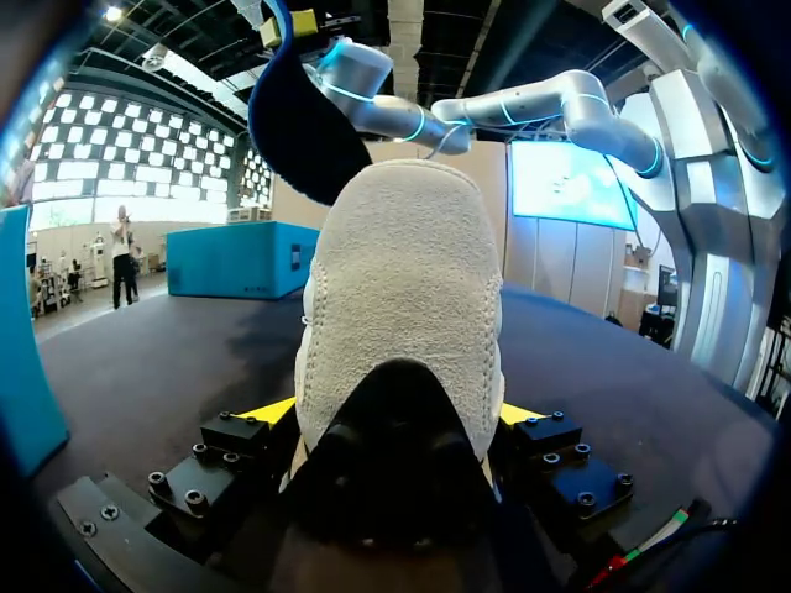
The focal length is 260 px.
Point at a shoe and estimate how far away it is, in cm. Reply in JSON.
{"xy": [404, 283], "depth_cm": 8.4}
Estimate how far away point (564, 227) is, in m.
2.02
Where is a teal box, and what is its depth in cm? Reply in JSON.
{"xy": [245, 260], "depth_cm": 41.8}
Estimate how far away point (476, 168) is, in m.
1.98
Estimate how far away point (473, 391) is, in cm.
7.8
